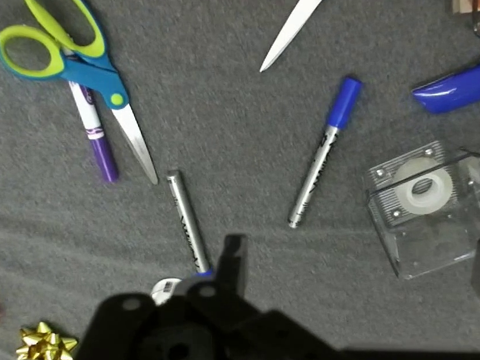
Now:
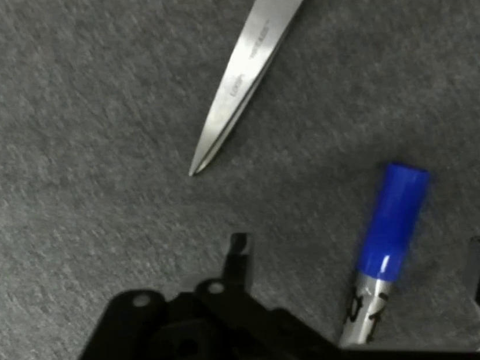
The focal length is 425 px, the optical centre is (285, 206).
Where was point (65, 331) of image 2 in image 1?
[186, 139]
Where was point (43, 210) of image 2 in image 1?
[188, 79]
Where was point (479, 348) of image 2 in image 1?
[375, 169]
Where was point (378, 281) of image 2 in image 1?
[335, 128]
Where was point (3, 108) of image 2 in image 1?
[180, 29]
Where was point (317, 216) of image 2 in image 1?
[312, 97]
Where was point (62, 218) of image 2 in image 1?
[196, 84]
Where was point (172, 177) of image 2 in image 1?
[251, 71]
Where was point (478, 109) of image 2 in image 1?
[386, 58]
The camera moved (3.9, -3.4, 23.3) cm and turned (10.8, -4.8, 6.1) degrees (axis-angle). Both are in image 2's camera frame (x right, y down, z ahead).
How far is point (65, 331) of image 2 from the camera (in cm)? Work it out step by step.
Same point in image 1: (186, 139)
Lens distortion: small
Corrected for the turn = (186, 139) rotated by (-10.8, 4.8, -6.1) degrees = (222, 229)
Disparity in x = 222 - 65 = 157 px
Pixels from centre = 222 - 285 = -63 px
Depth = (focal length · move right - pixels from centre · move ahead) / disparity = (425 · 3.9 - (-63) · 23.3) / 157 = (1657.5 - (-1467.9)) / 157 = 3125.4 / 157 = 19.9 cm
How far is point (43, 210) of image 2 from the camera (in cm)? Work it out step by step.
Same point in image 1: (188, 79)
Lens distortion: small
Corrected for the turn = (188, 79) rotated by (-10.8, 4.8, -6.1) degrees = (219, 172)
Disparity in x = 219 - 43 = 176 px
Pixels from centre = 219 - 285 = -66 px
Depth = (focal length · move right - pixels from centre · move ahead) / disparity = (425 · 3.9 - (-66) · 23.3) / 176 = (1657.5 - (-1537.8)) / 176 = 3195.3 / 176 = 18.2 cm
